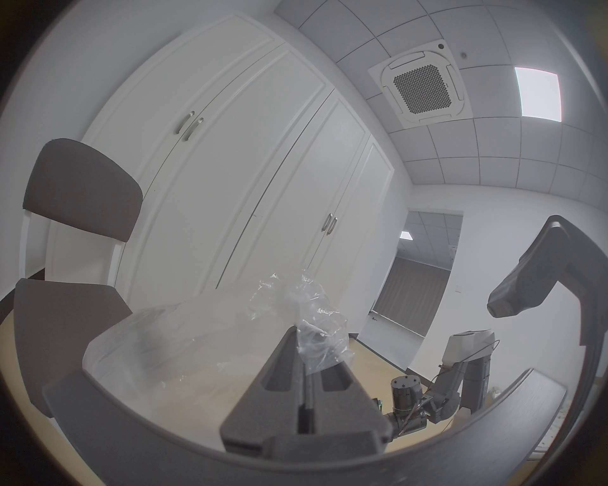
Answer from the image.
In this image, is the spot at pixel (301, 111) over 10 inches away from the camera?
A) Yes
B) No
A

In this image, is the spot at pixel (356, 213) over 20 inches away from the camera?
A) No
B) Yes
B

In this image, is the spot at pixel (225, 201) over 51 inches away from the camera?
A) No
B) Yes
A

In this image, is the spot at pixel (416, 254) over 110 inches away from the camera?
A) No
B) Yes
B

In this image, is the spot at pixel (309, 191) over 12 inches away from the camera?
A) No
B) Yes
B

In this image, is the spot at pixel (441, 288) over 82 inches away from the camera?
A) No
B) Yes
B

